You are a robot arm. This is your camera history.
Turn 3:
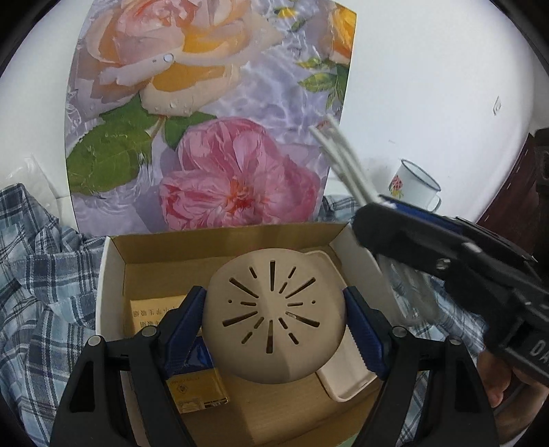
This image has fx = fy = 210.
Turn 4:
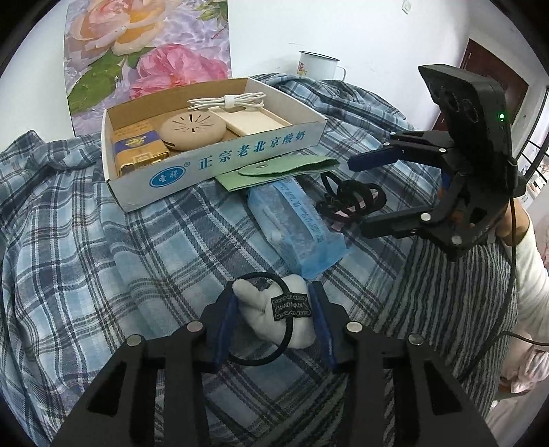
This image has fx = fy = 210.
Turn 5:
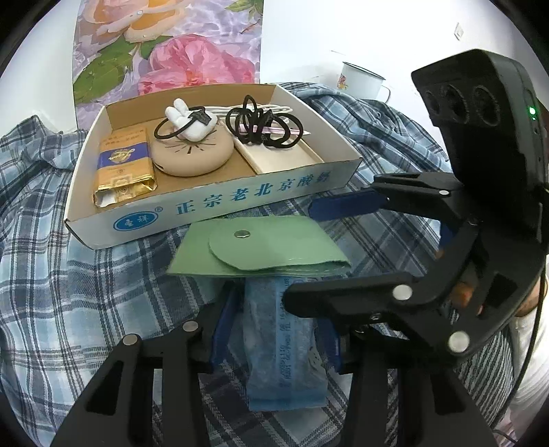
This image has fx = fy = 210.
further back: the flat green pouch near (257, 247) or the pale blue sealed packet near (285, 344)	The flat green pouch
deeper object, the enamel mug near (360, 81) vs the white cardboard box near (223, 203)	The enamel mug
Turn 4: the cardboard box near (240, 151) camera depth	18.1 cm
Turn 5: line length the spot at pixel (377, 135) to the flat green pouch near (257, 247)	27.4 cm
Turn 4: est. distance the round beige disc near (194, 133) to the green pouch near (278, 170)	11.8 cm
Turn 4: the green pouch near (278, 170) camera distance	15.2 cm
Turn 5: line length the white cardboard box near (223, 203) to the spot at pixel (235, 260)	5.3 cm
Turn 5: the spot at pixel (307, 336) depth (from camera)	8.8 cm
